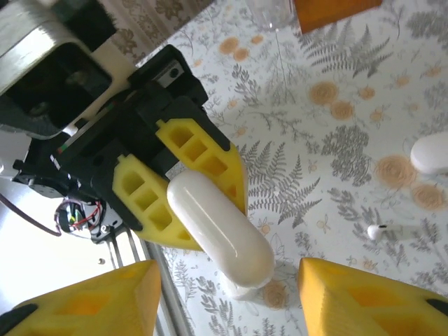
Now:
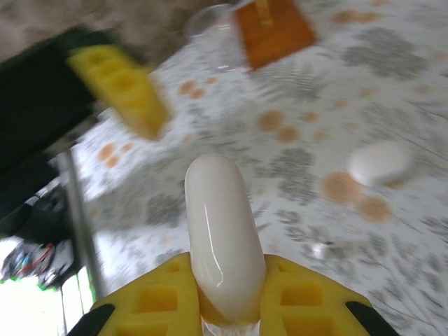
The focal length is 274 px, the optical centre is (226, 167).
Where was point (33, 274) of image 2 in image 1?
[85, 227]
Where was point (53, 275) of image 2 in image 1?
[105, 231]
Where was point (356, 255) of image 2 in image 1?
[408, 239]
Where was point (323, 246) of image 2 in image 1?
[376, 228]
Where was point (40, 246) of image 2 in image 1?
[88, 204]
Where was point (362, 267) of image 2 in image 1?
[413, 250]
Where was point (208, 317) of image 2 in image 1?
on the gripper
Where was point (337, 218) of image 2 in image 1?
[390, 201]
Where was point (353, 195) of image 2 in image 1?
[409, 181]
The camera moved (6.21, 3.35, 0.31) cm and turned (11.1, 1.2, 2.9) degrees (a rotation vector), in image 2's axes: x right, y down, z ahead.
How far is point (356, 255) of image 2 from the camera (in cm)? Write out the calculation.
In image 1: (408, 239)
Lens distortion: small
Corrected for the turn = (408, 239) rotated by (-11.1, -1.2, -2.9) degrees = (417, 288)
Disparity in x = 417 - 356 = 61 px
Pixels from centre = 417 - 226 = 191 px
Depth = (focal length × move right - pixels from centre × move ahead) / disparity = (274 × 6.21 - 191 × 0.31) / 61 = (1701.54 - 59.21) / 61 = 1642.33 / 61 = 26.9 cm
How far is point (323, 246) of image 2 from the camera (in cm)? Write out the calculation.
In image 1: (376, 228)
Lens distortion: small
Corrected for the turn = (376, 228) rotated by (-11.1, -1.2, -2.9) degrees = (382, 278)
Disparity in x = 382 - 323 = 59 px
Pixels from centre = 382 - 226 = 156 px
Depth = (focal length × move right - pixels from centre × move ahead) / disparity = (274 × 6.21 - 156 × 0.31) / 59 = (1701.54 - 48.36) / 59 = 1653.18 / 59 = 28.0 cm
